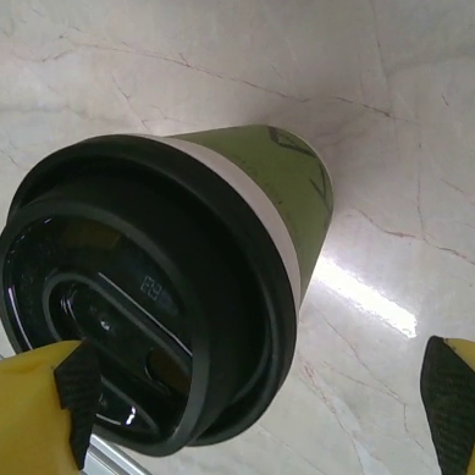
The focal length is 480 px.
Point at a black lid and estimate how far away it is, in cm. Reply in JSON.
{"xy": [131, 252], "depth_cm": 11.1}
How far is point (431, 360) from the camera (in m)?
0.088
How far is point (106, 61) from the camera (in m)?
0.246
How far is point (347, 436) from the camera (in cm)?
25.1
